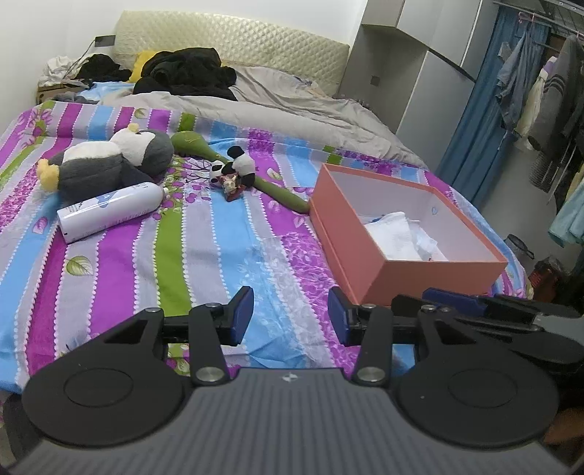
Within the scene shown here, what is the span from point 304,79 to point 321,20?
90.5cm

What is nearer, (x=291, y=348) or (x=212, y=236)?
(x=291, y=348)

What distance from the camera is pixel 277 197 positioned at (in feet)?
2.055

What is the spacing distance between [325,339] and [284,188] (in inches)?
14.91

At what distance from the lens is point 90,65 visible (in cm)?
122.8

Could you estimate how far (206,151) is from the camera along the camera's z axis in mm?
691

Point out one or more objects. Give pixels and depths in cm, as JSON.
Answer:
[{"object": "white bottle", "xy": [110, 210], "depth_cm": 40.3}, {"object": "long green plush", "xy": [195, 145], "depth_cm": 69.1}, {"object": "open orange box", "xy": [398, 263], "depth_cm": 34.1}, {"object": "small panda plush", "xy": [239, 166], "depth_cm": 60.6}, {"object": "grey duvet", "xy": [274, 110], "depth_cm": 91.5}]

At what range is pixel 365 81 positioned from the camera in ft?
7.058

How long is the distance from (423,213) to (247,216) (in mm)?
478

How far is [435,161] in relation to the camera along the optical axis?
2403mm

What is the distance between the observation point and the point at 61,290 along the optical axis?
0.927 feet

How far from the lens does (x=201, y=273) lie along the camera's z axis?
0.399 m

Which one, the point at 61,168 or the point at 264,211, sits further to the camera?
the point at 264,211

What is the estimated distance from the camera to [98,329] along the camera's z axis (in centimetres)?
26.8

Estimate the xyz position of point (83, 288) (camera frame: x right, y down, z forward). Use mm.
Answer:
(-299, 83, 302)

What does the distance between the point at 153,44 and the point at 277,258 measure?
1.994m

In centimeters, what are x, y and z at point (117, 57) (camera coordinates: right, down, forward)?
(-130.2, -129.0, 142.4)

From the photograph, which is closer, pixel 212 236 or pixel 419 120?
pixel 212 236
